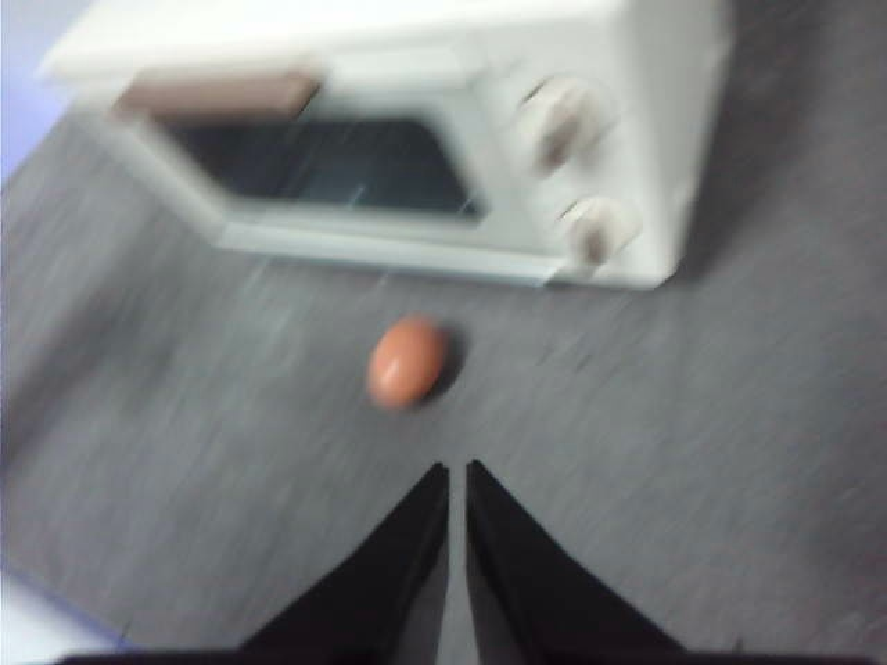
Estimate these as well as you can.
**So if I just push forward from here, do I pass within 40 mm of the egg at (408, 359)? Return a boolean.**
False

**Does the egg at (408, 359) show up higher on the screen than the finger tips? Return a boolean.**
True.

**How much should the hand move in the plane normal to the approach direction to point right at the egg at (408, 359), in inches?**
1.1 in to the left, then 3.2 in down.

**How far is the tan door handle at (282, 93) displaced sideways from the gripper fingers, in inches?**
3.2 in to the left.

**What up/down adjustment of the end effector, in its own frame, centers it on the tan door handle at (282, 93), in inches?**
2.7 in up.

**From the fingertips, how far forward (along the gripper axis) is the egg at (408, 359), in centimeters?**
24.2 cm.

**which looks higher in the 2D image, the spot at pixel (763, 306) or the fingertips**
The spot at pixel (763, 306).

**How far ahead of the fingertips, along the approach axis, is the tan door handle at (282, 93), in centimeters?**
20.6 cm.

